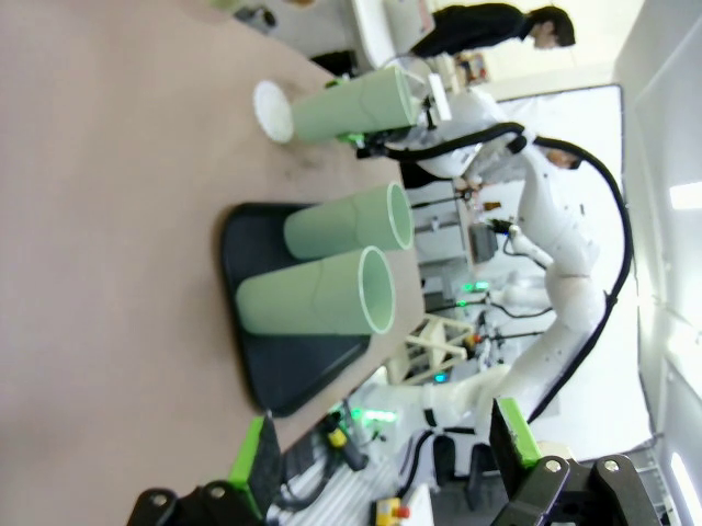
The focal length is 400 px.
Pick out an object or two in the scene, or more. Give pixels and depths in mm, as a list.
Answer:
- white coaster (270, 111): 545 mm

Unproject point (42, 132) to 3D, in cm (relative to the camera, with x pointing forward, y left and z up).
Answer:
(23.7, 24.9, 11.1)

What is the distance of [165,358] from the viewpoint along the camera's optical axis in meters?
0.34

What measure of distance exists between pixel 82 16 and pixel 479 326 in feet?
8.79

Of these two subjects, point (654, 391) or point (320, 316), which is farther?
point (654, 391)

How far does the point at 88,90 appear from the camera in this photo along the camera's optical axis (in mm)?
277

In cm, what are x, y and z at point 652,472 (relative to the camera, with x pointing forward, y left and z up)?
(311.0, -333.8, -226.0)

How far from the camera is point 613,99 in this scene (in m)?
2.48

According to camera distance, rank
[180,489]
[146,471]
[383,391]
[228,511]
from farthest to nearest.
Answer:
1. [383,391]
2. [180,489]
3. [146,471]
4. [228,511]

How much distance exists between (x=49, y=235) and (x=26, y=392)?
0.397 ft

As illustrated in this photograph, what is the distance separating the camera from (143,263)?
32.9 cm

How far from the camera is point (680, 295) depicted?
9.874ft

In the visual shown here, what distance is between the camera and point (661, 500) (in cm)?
278.3

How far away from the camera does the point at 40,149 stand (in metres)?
0.24

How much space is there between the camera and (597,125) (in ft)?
8.74

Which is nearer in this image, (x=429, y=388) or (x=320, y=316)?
(x=320, y=316)

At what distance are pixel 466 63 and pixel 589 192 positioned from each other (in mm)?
1844

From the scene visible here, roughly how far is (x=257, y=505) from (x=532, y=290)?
7.997 feet
